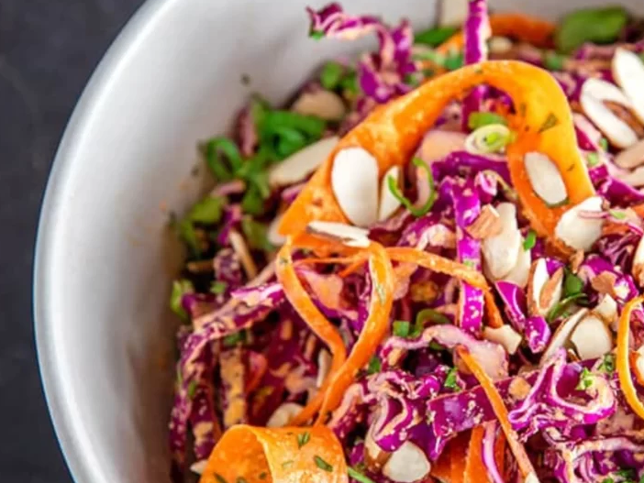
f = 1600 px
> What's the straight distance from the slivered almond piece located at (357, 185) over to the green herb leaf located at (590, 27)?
The estimated distance from the green herb leaf located at (590, 27) to the slivered almond piece located at (357, 185) is 9.1cm.
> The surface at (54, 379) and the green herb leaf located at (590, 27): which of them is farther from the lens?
Checking the surface at (54, 379) against the green herb leaf located at (590, 27), the farther from the camera turns out to be the green herb leaf located at (590, 27).
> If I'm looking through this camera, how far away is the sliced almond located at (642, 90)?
The z-distance from the camera to the sliced almond located at (642, 90) is 42.4cm.
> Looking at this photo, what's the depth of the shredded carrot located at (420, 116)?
The shredded carrot located at (420, 116) sits 41.2cm from the camera.
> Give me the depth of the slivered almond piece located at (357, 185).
Measured from the camera, the slivered almond piece located at (357, 185) is 40.7cm away.
